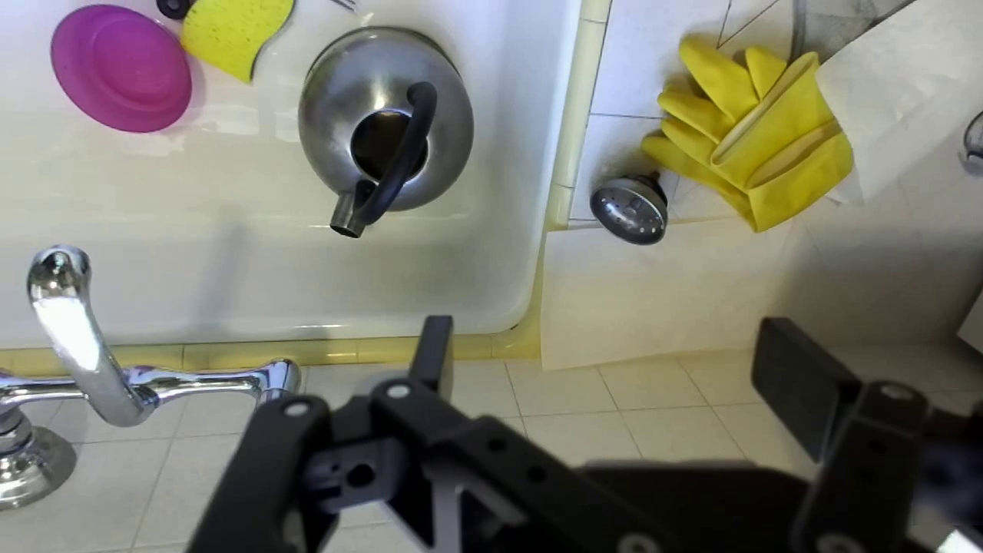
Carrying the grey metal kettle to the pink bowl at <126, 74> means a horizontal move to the left in the frame.
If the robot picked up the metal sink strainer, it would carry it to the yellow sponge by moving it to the left in the frame.
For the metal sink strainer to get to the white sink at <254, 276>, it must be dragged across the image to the left.
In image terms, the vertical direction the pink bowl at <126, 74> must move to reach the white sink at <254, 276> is down.
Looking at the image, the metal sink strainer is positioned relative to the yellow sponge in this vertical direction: down.
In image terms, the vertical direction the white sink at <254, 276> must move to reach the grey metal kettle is up.
